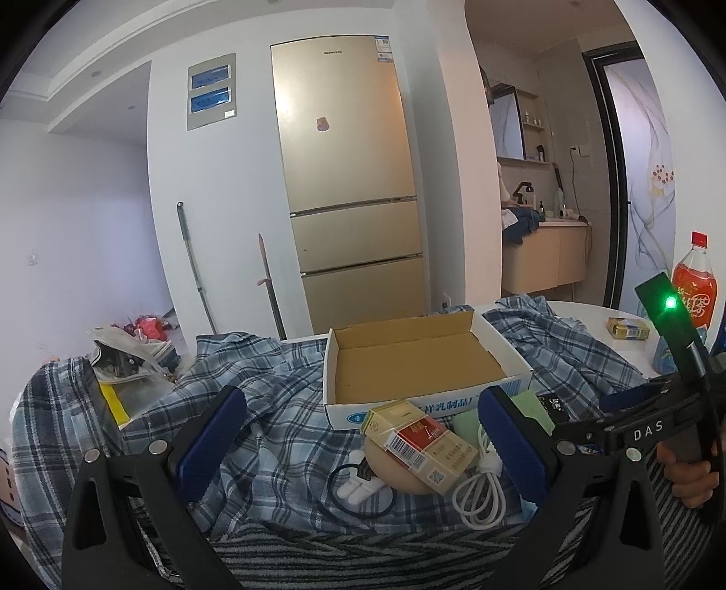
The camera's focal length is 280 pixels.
From the lens, pixel column 369, row 533 is about 157 millimeters away.
In the comparison between the red-label pack at column 419, row 442 and pixel column 189, row 413, the closer to the camera is the red-label pack at column 419, row 442.
The image puts pixel column 333, row 148 at a depth of 962 millimeters.
The depth at pixel column 181, row 435 is 68 millimeters.
